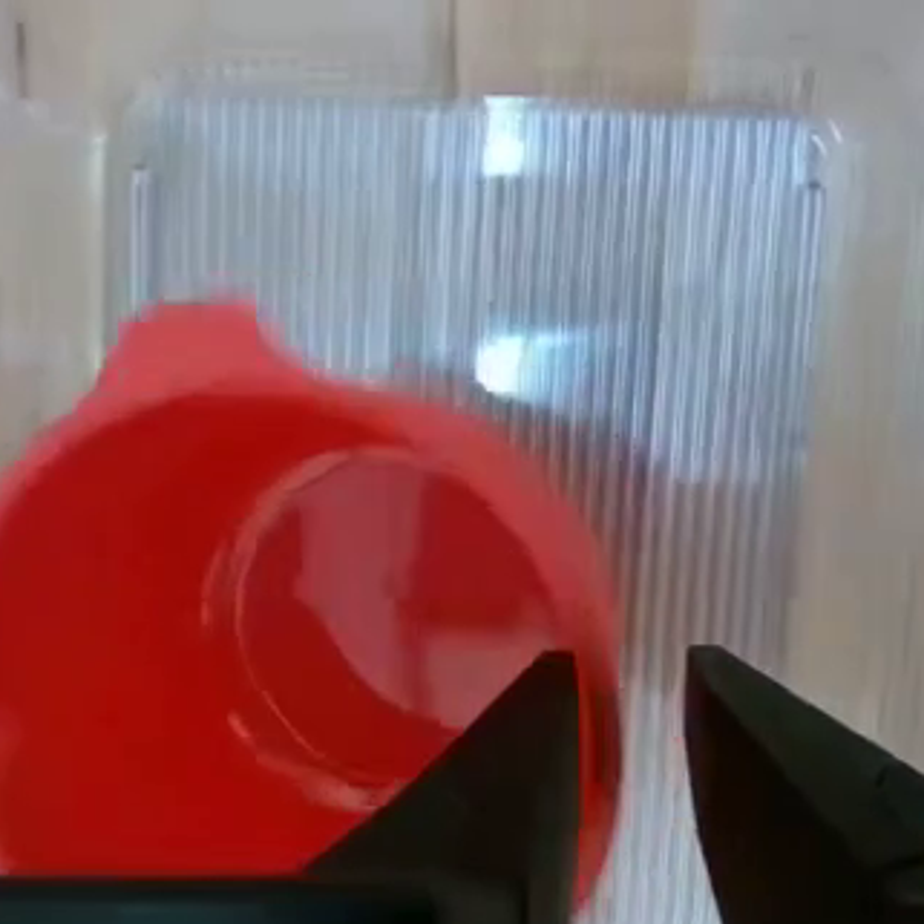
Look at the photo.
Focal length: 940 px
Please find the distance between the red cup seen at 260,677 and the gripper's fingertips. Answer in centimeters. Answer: Roughly 6.9 cm.
